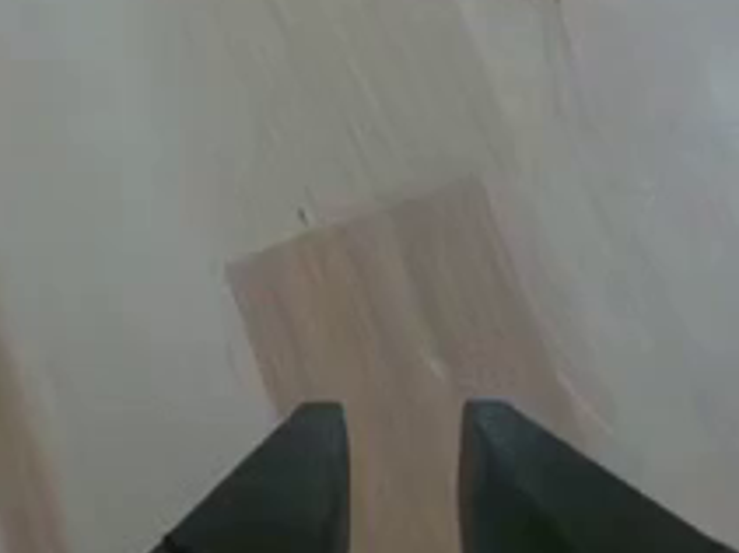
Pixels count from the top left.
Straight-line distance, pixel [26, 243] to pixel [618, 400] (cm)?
About 8.7 centimetres.
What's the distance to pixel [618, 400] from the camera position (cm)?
About 15.8 centimetres.
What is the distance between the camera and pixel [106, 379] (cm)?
About 16.3 centimetres.
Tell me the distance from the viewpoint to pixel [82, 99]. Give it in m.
About 0.165 metres.
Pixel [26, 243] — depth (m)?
About 0.164 metres.
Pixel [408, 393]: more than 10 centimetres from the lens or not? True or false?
True.
